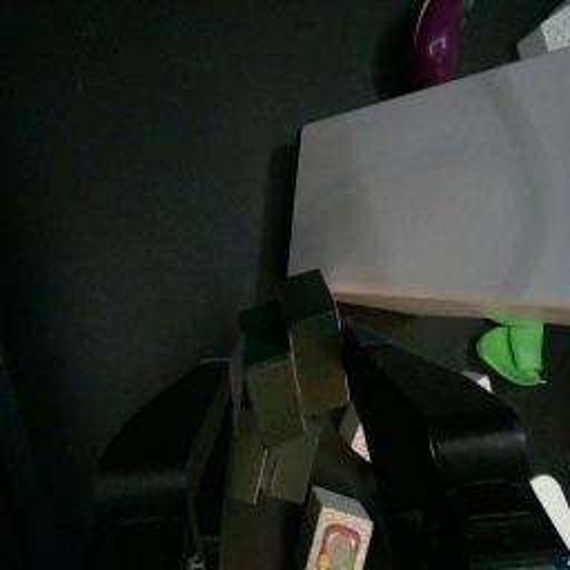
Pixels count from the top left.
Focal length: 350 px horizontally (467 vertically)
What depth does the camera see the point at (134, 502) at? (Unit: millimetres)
69 millimetres
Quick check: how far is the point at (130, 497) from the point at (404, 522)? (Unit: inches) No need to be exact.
3 inches
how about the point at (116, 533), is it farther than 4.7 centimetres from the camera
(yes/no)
yes
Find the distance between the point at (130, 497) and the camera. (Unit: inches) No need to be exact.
3 inches
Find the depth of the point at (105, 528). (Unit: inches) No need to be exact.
3 inches
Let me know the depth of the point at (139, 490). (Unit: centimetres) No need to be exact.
7 centimetres
